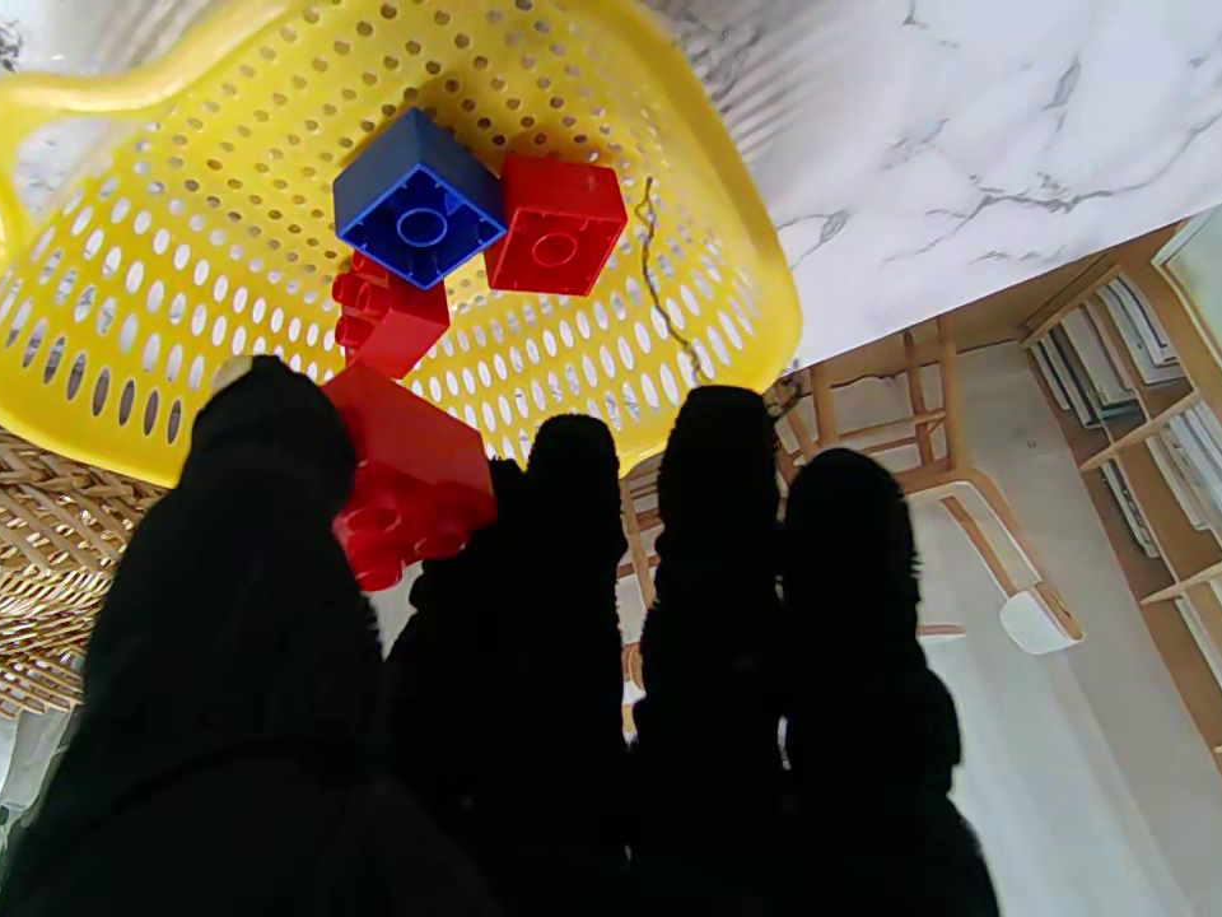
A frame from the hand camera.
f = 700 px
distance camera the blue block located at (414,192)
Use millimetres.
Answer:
169 mm or so.
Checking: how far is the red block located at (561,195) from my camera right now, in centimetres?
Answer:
Depth: 18.3 cm.
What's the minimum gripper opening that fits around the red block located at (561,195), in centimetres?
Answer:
Probably around 3.1 cm.
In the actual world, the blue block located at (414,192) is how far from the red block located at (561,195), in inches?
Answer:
It's about 1.5 in.
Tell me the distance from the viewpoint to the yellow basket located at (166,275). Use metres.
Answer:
It's roughly 0.182 m from the lens.
